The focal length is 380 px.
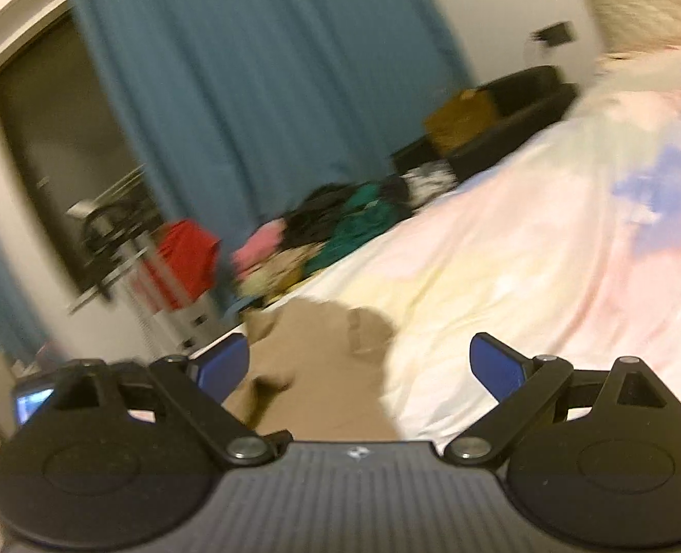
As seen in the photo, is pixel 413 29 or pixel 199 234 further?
pixel 413 29

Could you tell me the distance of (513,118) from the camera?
105.6cm

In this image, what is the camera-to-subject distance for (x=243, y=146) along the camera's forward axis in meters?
1.502

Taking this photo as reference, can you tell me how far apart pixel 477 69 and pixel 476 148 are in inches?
37.20

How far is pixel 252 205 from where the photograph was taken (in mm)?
1540

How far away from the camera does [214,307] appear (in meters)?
1.417

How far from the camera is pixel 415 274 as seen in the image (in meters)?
0.494

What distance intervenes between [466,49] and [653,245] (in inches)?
68.72

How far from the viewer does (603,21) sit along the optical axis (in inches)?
29.84

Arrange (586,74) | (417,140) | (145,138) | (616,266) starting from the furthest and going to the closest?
(417,140)
(145,138)
(586,74)
(616,266)

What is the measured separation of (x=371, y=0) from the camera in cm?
149.4

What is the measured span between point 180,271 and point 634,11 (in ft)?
5.497

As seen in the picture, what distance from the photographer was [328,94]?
5.113 ft

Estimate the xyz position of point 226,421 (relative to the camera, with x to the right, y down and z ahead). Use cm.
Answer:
(-2.2, 2.8, 6.8)

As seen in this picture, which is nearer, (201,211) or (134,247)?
(134,247)

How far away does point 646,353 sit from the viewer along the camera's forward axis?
8.66 inches

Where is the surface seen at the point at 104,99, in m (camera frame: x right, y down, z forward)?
(-1.205, -0.859, 1.507)

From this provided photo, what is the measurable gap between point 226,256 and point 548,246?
1.318 meters

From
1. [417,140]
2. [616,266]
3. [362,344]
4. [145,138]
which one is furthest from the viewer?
[417,140]

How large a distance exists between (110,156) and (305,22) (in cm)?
114.1

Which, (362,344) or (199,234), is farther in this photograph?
(199,234)

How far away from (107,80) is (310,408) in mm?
1676

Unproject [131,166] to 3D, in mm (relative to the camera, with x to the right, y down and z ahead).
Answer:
(-1036, -524, 1629)
